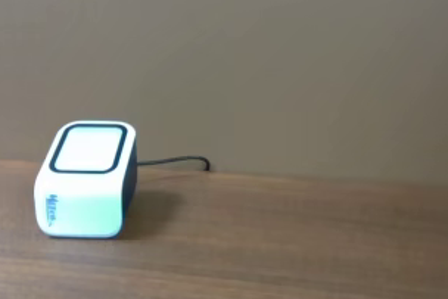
Side to side, the width of the boxy white scanner is about 0.101 meters.
Relative to the camera, the boxy white scanner sits at a depth of 0.478 meters.
